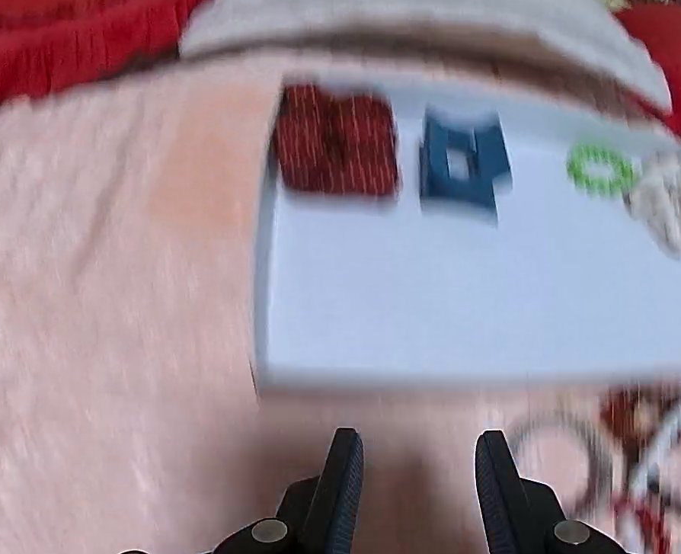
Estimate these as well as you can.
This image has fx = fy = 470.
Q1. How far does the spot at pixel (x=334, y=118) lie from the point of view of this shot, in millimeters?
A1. 266

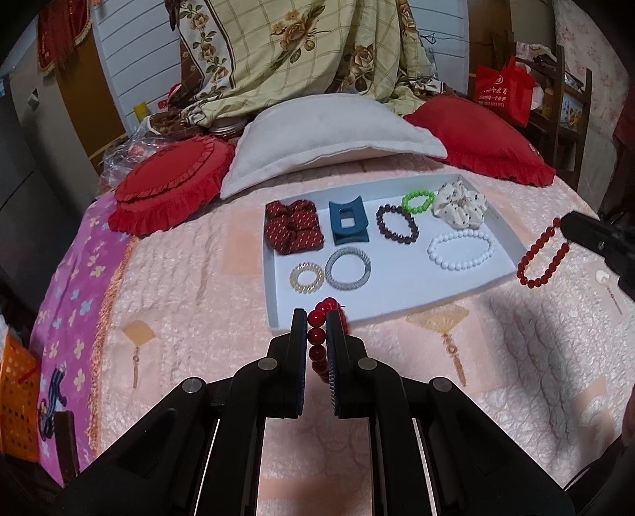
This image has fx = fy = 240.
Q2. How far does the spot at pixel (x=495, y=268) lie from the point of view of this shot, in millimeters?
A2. 263

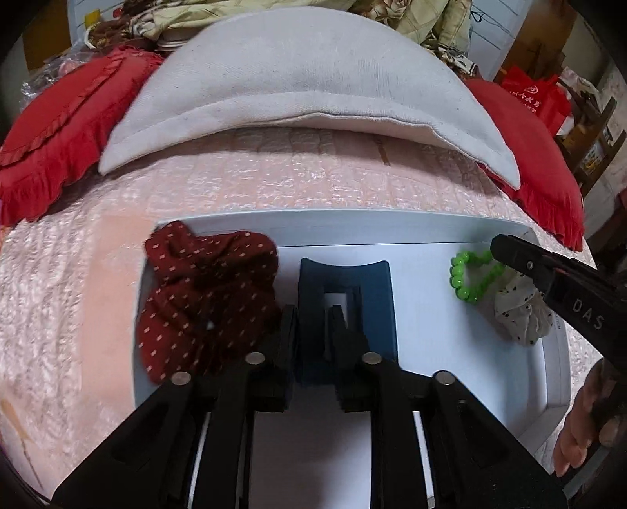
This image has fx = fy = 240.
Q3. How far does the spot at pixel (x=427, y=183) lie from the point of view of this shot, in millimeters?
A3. 211

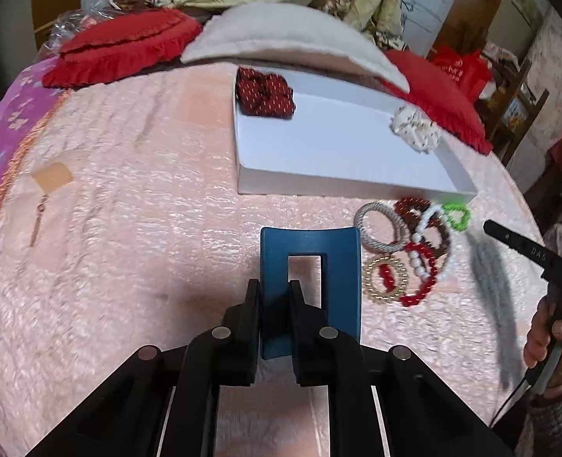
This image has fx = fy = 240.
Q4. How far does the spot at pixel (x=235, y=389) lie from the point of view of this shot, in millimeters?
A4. 126

